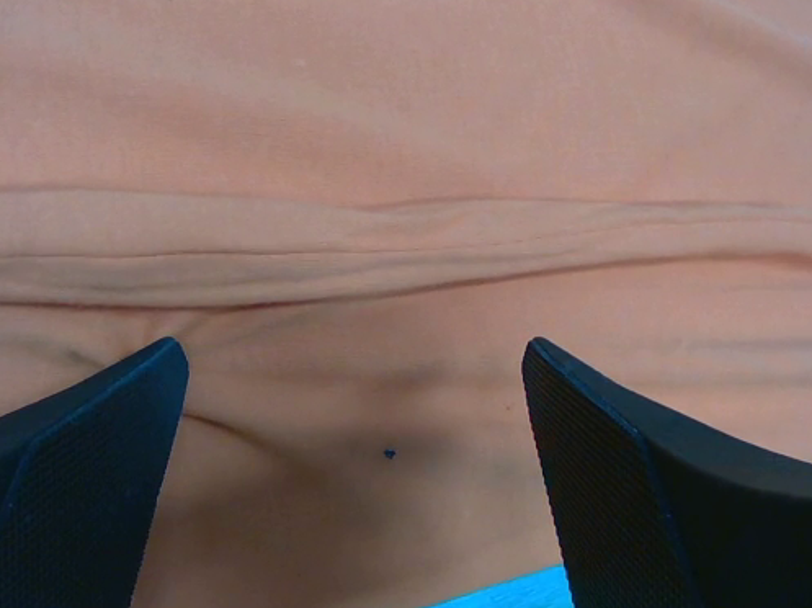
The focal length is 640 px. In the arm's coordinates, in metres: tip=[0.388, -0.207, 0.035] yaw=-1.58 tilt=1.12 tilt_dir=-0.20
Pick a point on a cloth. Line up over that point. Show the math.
Cloth: at (352, 134)
Where the gripper would land: (325, 360)
Gap right in the image ≈ 0.006 m
Gap up in the image ≈ 0.063 m
Image right, in the arm's axes = (cos(yaw), sin(yaw)) = (cos(-1.58), sin(-1.58)) = (-0.009, -1.000)
Image up, in the arm's axes = (-sin(yaw), cos(yaw)) = (1.000, -0.009)
Move = gap right × image right + gap up × image up = 0.006 × (-0.009, -1.000) + 0.063 × (1.000, -0.009) = (0.063, -0.007) m
Goal = tip + move = (0.388, -0.207) + (0.063, -0.007) = (0.451, -0.214) m
Length of the move = √(0.063² + (-0.007)²) = 0.063 m
Lined up before the move (within 0.02 m)? 0.063 ≥ 0.02, so no
